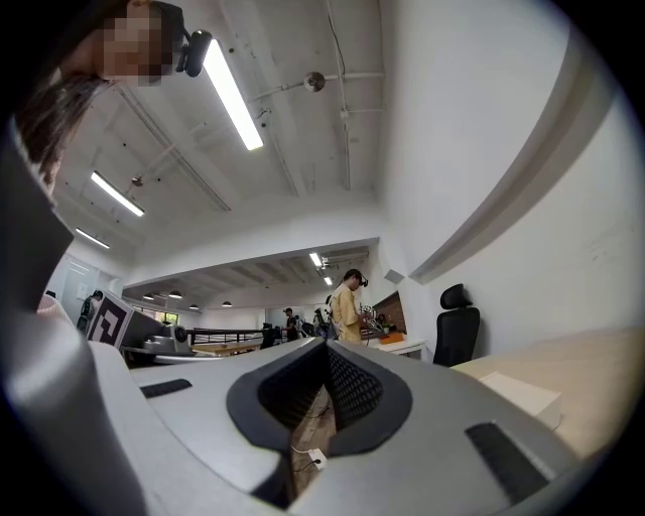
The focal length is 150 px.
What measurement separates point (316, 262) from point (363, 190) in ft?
9.36

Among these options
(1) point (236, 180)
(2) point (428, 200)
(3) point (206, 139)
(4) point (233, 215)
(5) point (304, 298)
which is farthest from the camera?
(5) point (304, 298)

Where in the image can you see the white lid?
(519, 392)

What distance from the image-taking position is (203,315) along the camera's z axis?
570.1 cm

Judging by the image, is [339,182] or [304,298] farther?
[304,298]

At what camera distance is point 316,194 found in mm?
2702

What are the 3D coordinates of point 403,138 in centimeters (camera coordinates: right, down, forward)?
(81.0, -120.2, 114.7)

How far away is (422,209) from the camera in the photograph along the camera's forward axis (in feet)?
3.88

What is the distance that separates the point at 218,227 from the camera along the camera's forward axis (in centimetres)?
279.6

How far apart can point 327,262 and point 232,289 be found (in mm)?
4518

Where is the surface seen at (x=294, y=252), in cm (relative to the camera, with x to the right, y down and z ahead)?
(-43.2, -12.1, 240.0)

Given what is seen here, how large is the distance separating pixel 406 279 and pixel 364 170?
186.6cm

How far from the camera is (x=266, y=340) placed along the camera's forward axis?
305.8 centimetres

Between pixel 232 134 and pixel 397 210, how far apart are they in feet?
8.35

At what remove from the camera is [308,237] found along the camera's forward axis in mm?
2369

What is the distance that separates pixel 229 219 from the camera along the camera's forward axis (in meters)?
2.82

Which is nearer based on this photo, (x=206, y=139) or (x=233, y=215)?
(x=206, y=139)

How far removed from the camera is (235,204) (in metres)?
2.92
